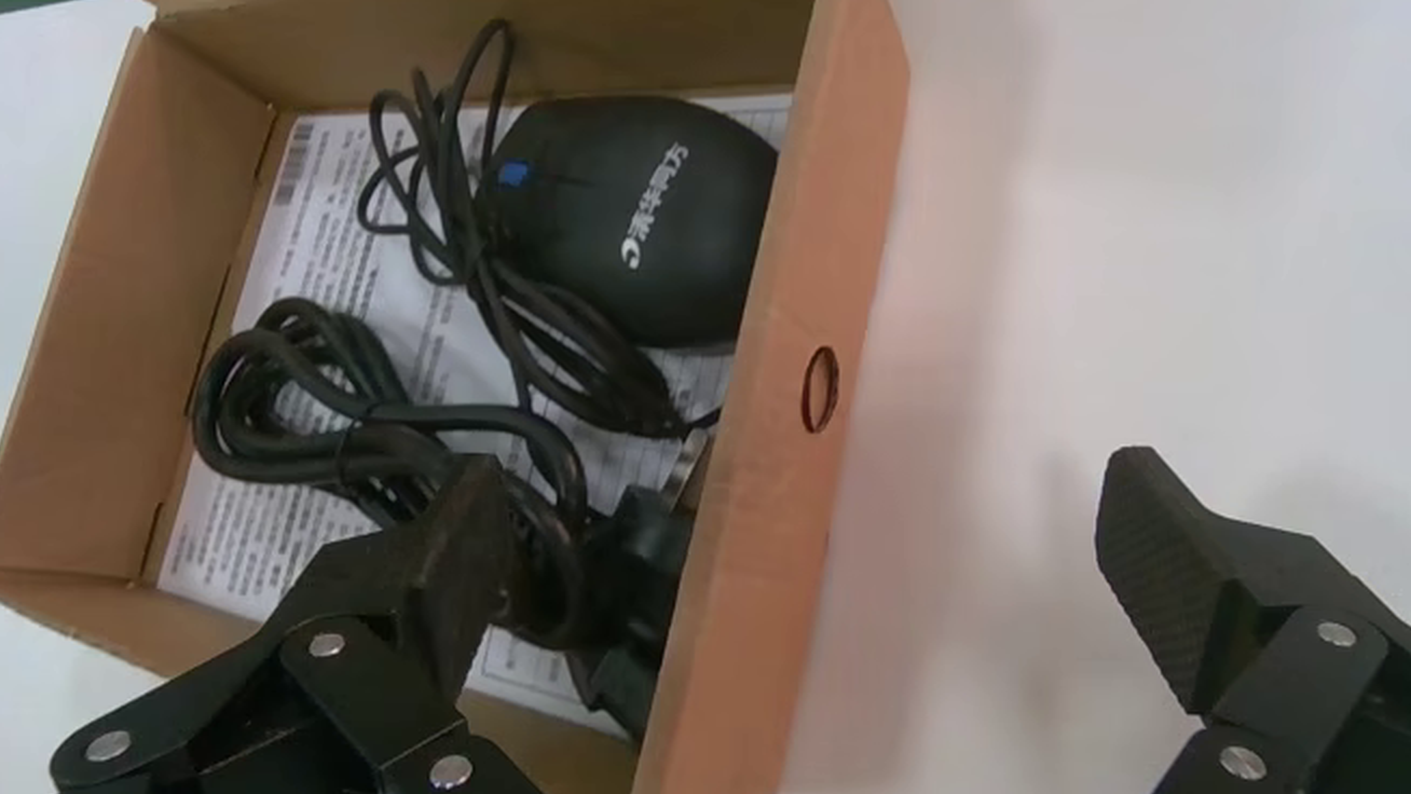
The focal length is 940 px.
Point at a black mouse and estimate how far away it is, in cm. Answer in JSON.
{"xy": [628, 178], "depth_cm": 21.9}
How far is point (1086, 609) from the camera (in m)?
0.192
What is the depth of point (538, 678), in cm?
23.9
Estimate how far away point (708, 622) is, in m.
0.170
